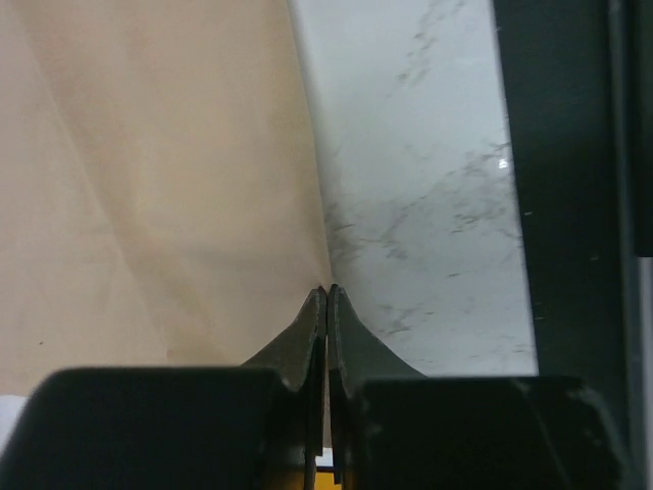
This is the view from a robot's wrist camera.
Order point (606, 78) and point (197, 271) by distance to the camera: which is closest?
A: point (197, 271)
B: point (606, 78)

B

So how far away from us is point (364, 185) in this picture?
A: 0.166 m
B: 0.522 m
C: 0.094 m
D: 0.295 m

A

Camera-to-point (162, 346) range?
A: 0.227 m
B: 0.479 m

A

